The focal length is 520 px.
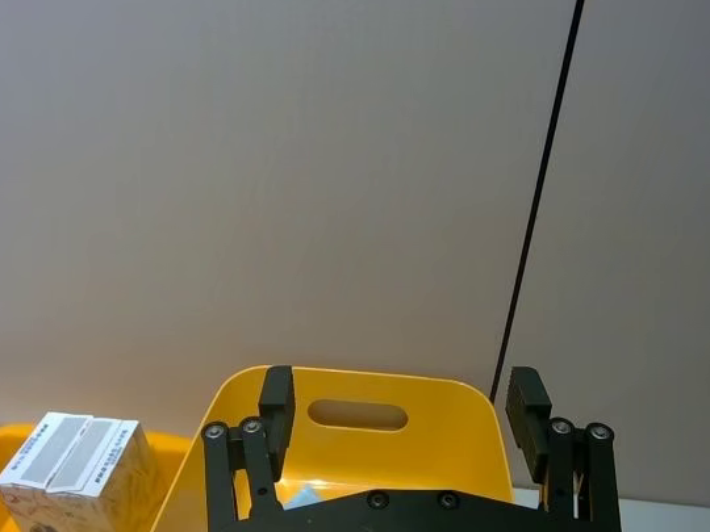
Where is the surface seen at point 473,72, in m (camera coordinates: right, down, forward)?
(0.065, -0.105, 0.281)

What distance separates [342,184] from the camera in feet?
1.065

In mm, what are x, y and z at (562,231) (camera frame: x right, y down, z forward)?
(131, -22, 322)

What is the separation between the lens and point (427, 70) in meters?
0.283

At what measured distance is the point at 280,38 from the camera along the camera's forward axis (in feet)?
0.934

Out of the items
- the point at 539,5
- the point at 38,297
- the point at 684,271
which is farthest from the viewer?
the point at 38,297

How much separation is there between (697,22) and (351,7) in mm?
174

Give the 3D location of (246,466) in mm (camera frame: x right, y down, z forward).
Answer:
(-29, 54, 138)

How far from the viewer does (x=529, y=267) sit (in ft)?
1.109

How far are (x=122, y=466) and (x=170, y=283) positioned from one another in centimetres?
12.9

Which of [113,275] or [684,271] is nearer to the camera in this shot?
[684,271]

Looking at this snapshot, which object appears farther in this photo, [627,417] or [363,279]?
[627,417]

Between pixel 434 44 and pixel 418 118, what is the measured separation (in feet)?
0.133

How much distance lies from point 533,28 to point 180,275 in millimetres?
277

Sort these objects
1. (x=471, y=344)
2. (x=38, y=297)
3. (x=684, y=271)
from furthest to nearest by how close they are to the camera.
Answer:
(x=38, y=297)
(x=471, y=344)
(x=684, y=271)

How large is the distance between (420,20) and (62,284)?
31.8 cm

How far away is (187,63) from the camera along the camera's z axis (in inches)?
11.75

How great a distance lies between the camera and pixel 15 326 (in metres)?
0.425

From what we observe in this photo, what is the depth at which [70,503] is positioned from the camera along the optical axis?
1.053 feet

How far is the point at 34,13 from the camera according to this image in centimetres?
29.5

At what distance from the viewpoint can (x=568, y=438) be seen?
0.143 m

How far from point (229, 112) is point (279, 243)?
90mm

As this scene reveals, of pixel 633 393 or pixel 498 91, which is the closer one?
pixel 498 91
